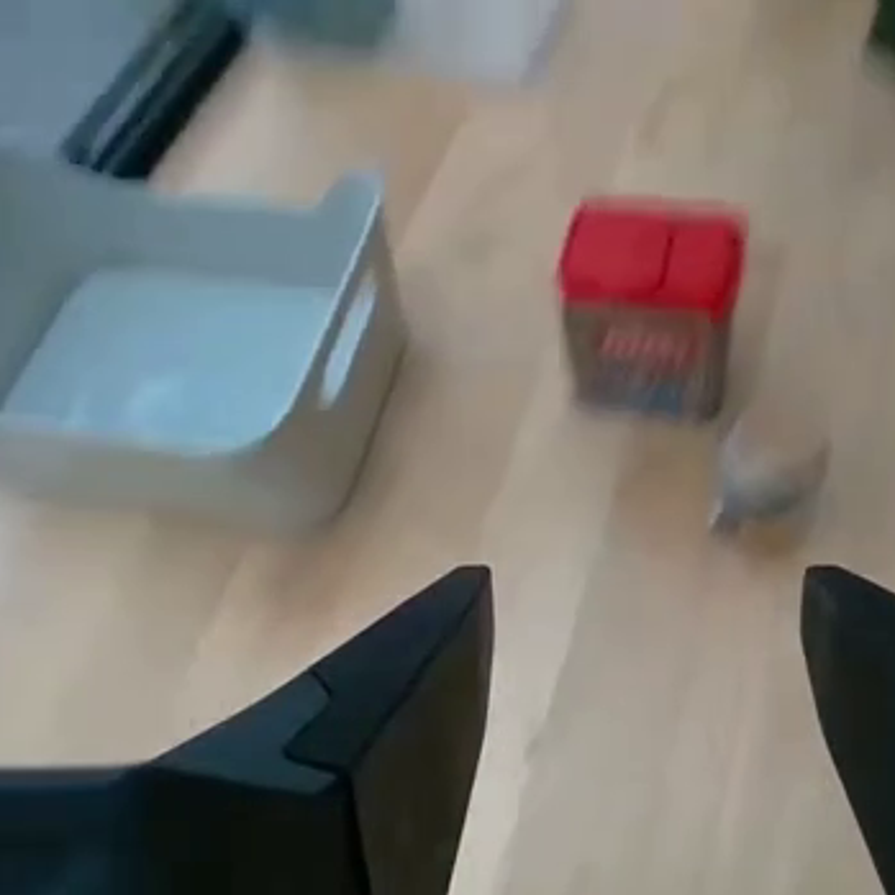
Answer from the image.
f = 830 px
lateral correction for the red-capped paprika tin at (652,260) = right
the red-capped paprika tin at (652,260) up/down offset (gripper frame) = 24 millimetres up
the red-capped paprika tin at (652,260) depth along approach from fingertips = 207 millimetres
